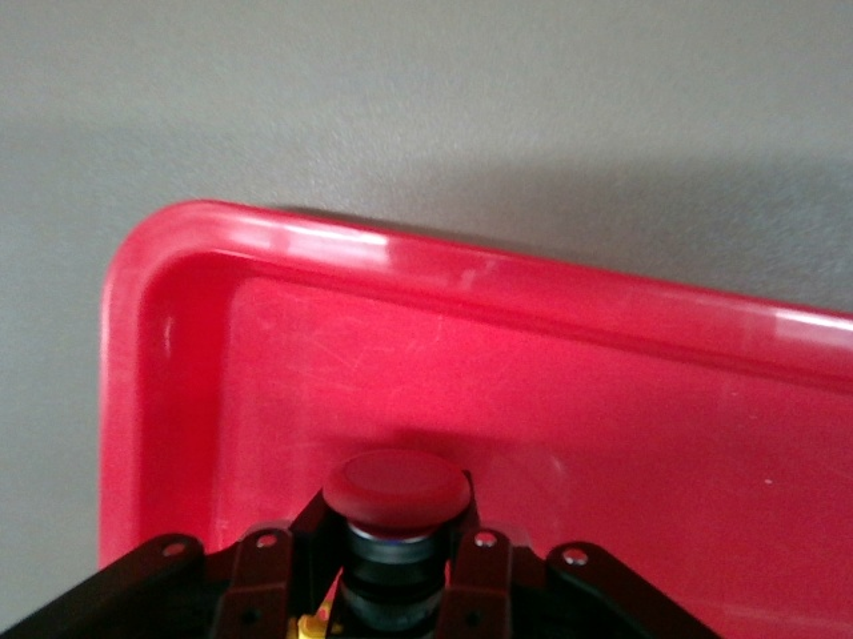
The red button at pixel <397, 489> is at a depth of 12.9 cm.
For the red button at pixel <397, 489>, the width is 3.8 cm.
